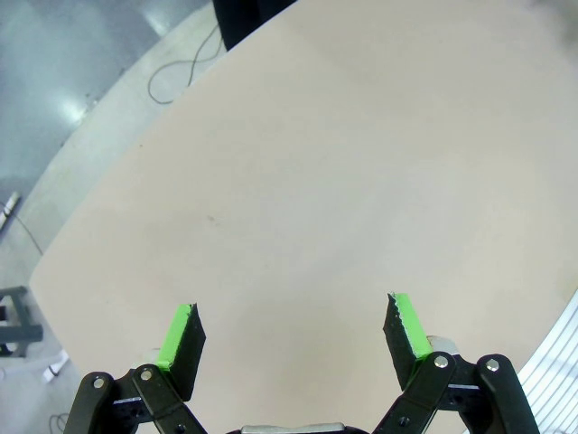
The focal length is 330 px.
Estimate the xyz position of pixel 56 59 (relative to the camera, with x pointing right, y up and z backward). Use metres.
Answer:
(-1.679, 1.174, -1.724)

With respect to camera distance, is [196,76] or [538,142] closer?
[538,142]

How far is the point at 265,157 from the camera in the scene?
1.350 feet

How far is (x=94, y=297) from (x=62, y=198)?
1.552 metres

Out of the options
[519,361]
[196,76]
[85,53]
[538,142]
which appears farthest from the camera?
[85,53]

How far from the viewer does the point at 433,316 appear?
358 millimetres

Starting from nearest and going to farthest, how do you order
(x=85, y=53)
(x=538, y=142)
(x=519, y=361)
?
(x=519, y=361) → (x=538, y=142) → (x=85, y=53)

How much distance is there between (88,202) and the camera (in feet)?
1.430

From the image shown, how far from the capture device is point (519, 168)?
367 millimetres

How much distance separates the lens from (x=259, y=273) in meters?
0.391

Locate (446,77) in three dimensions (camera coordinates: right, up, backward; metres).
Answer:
(0.225, 0.206, -0.398)

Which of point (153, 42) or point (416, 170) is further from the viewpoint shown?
point (153, 42)

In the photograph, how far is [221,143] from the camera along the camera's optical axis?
16.61 inches

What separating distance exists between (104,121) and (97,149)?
16.7 cm

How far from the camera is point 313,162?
40.3cm

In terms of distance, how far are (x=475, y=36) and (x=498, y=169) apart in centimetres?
22.7

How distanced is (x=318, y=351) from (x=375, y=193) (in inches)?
7.97

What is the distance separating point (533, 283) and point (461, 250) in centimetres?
12.3

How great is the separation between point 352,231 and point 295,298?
0.104 meters

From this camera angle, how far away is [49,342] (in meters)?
1.479

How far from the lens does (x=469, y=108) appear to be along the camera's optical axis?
1.272ft

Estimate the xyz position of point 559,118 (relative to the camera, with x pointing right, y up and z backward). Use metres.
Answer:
(0.424, 0.161, -0.367)

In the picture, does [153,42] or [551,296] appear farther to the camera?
[153,42]
